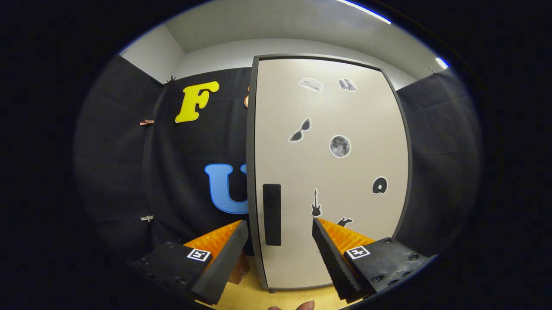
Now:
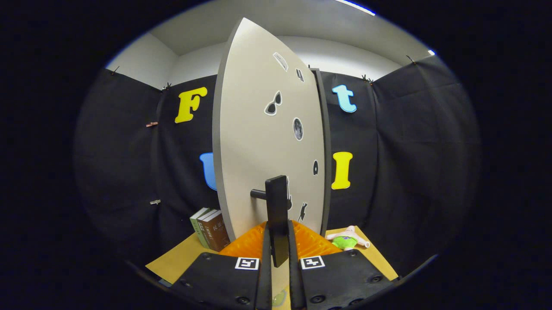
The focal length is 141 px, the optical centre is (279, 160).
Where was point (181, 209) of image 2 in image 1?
[179, 229]
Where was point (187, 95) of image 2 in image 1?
[193, 90]
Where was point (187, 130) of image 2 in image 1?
[189, 131]
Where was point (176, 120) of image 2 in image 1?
[176, 119]
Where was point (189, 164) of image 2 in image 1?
[188, 174]
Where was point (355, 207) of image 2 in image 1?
hidden
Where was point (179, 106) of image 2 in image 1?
[182, 102]
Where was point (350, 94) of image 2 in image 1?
hidden
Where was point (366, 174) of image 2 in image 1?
hidden
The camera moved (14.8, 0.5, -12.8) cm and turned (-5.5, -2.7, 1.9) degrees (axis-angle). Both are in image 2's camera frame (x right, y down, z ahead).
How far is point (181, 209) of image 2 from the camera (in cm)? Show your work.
In image 1: (179, 229)
Lens distortion: too large to triangulate
Depth ≈ 82.7 cm
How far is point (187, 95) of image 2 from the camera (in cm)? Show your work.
In image 1: (193, 90)
Lens distortion: too large to triangulate
Depth ≈ 80.3 cm
